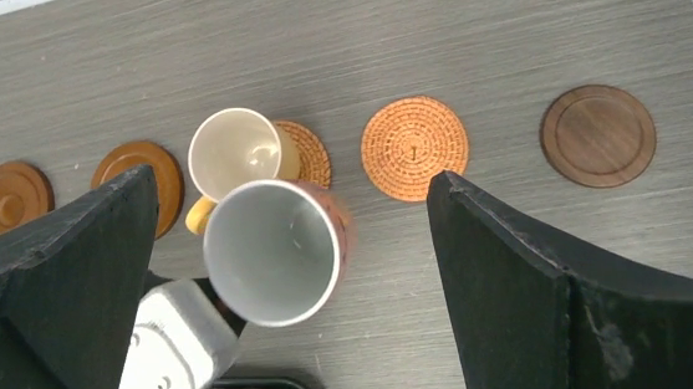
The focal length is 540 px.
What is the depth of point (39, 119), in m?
0.635
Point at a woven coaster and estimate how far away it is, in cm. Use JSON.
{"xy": [305, 152], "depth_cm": 53.3}
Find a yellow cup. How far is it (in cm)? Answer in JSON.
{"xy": [235, 152], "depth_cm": 49.6}
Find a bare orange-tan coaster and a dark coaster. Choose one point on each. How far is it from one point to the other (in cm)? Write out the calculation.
Bare orange-tan coaster: at (416, 147), depth ≈ 50.6 cm
Dark coaster: at (599, 137), depth ≈ 46.5 cm
Offset in the image plane ≈ 15.1 cm
Depth offset = 50.6 - 46.5 = 4.1 cm
Total distance = √(offset in the image plane² + depth offset²) = √(15.1² + 4.1²) = 15.6 cm
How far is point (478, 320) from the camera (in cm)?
10.8
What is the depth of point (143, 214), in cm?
13.7
